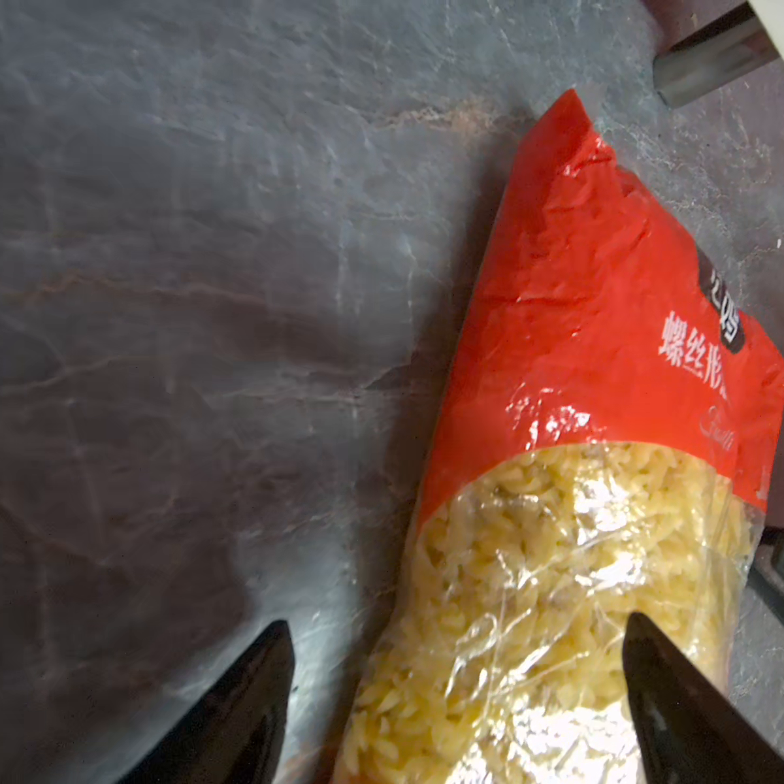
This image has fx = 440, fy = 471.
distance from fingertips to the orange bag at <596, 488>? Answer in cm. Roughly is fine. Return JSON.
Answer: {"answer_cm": 5}
